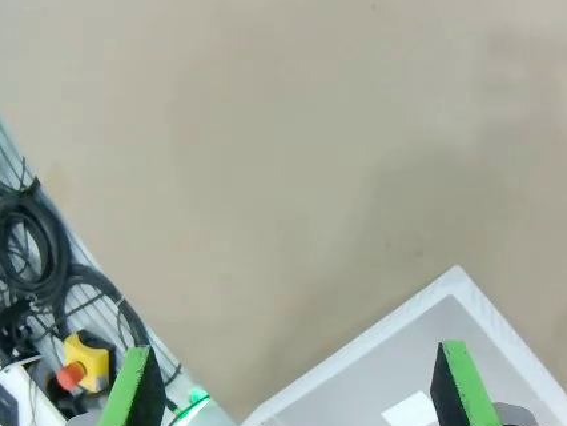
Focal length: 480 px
Operator: How far apart are the basket located at (353,422) and the slip located at (411,414) in real space, point to point, in cm? A rough figure will do.
Robot: 6 centimeters
Operator: the depth at point (15,117), in cm? A rough figure will do.
Robot: 53 centimeters
Operator: Not the pixel distance, the real one: how far is point (379,61) from point (15,117), in cm? A rough figure will do.
Robot: 44 centimeters
Operator: does the camera sit more than 30 centimeters from the basket located at (353,422)
Robot: Yes
